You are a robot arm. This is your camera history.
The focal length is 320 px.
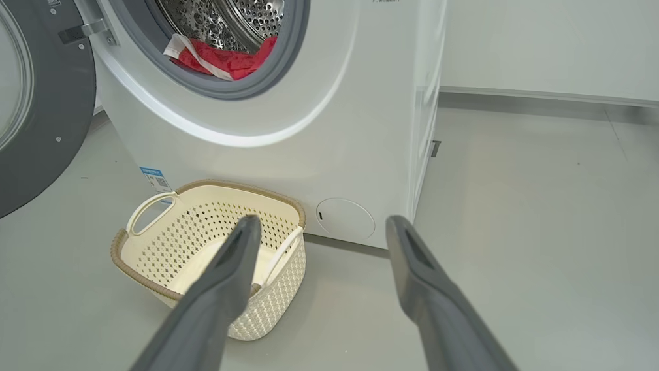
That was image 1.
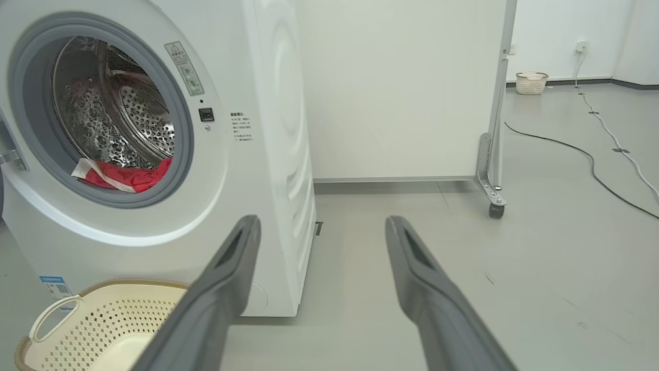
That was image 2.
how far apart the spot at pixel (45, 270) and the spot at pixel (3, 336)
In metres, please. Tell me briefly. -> roughly 0.232 m
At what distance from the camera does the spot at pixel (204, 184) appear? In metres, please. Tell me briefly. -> Around 0.547 m.
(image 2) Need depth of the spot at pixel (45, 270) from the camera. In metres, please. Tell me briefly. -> Maybe 0.631 m.
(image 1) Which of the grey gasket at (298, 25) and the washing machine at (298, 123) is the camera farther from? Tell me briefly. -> the washing machine
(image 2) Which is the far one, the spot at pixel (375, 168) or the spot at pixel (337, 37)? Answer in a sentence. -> The spot at pixel (375, 168) is further.
